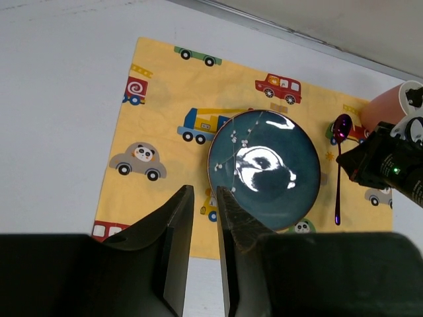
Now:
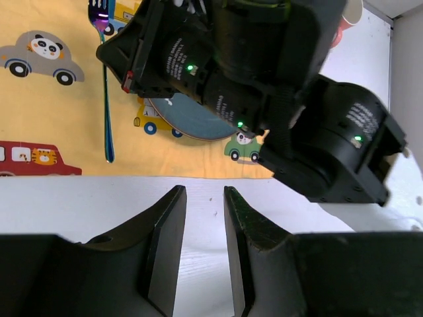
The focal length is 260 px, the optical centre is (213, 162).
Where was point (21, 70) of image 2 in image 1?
[125, 170]
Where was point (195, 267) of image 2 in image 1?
out of view
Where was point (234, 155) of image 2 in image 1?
hidden
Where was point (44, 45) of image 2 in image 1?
[143, 151]
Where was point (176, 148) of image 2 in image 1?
hidden
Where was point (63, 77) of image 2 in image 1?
[151, 174]
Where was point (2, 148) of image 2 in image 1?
[103, 227]
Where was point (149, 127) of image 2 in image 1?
[213, 215]
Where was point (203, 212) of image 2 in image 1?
hidden
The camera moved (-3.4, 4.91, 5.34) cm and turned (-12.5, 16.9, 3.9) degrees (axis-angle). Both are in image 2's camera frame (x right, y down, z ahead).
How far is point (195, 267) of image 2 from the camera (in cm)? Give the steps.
In image 1: out of view, so can't triangulate
Depth ≈ 41.1 cm
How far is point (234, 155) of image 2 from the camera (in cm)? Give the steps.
In image 1: hidden, so can't triangulate
Depth ≈ 44.9 cm
